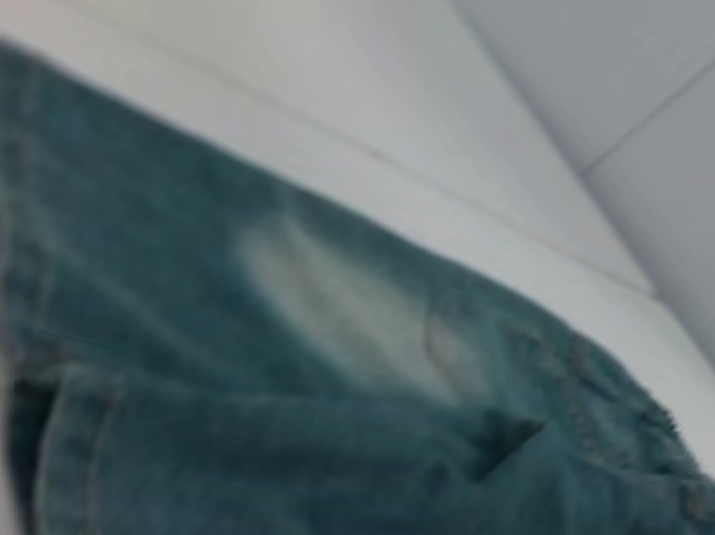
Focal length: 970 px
(1) What is the distance between the camera and the shorts at (336,464)? Roughly is fine.
Solution: About 0.33 meters.
(2) what is distance of the point at (358,424) to the camera
Roughly is fine.
Solution: About 0.34 meters.
(3) What's farther from the viewpoint: the point at (332,73) or the point at (609,138)?
Solution: The point at (609,138).
(4) If I'm looking through this camera, how far away is the point at (102,203)? Roughly is fine.
Solution: About 0.37 meters.
(5) Which is closer: the point at (534,108), the point at (46,389)?
Solution: The point at (46,389).
